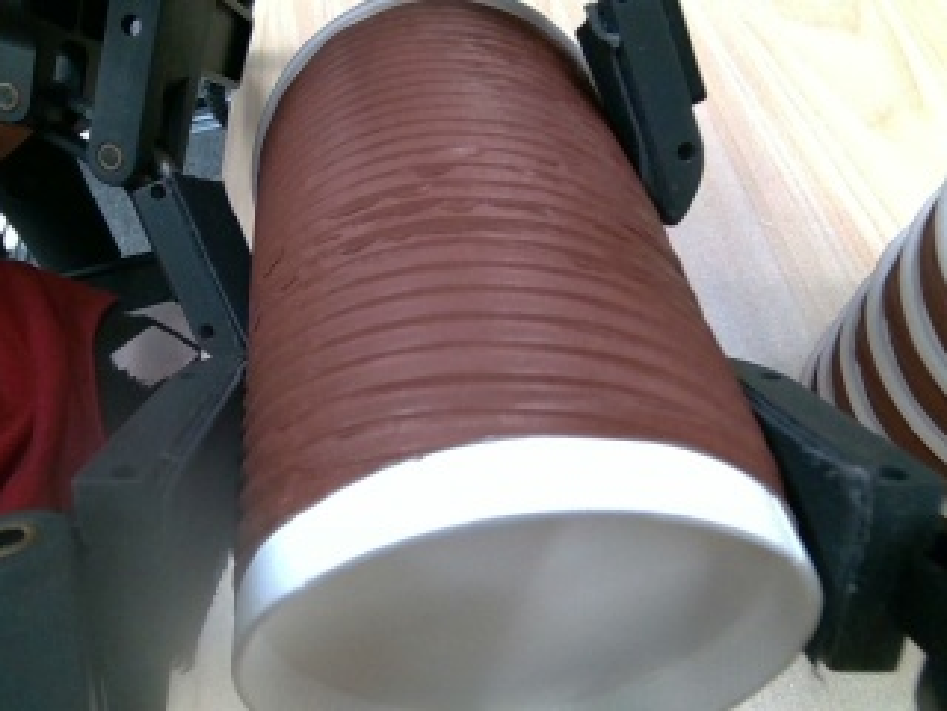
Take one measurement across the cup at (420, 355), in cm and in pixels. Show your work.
Physical span ≈ 5.5 cm
Endpoints: (250, 355), (723, 355)
Span in pixels = 723 - 250 = 473 px
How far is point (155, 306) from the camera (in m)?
0.353
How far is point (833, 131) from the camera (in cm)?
22.4
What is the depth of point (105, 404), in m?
0.292
